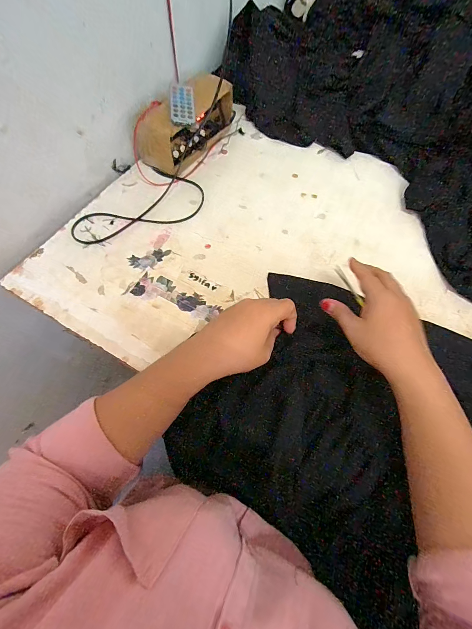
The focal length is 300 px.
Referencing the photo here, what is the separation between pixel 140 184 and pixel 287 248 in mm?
273

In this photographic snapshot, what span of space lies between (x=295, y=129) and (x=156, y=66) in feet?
0.88

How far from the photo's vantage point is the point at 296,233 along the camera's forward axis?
471 mm

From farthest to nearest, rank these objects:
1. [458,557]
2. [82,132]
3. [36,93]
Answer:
[82,132] → [36,93] → [458,557]

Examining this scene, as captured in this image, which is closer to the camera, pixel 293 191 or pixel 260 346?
pixel 260 346

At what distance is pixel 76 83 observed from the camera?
387 mm

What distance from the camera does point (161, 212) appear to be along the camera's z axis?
1.562 feet

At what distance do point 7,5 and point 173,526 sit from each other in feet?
1.67

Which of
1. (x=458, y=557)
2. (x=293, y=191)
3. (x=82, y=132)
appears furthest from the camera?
(x=293, y=191)

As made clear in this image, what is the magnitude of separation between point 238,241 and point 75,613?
1.367 feet

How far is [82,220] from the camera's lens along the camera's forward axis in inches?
18.08

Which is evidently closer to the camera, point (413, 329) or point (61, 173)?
point (413, 329)

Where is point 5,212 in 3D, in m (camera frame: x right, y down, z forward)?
(-0.307, -0.136, 0.397)

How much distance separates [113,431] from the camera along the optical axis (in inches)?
11.15

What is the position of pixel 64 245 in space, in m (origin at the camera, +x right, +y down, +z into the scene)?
(-0.252, -0.102, 0.438)

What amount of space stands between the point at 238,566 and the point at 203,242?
385 millimetres

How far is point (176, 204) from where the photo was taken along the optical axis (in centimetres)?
48.3

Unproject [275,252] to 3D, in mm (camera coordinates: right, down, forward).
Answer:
(59, -94, 450)

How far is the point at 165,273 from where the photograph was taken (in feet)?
1.41

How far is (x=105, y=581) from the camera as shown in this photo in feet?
0.62

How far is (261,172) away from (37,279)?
39.9 centimetres

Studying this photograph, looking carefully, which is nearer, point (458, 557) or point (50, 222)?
point (458, 557)

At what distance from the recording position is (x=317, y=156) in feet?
1.80
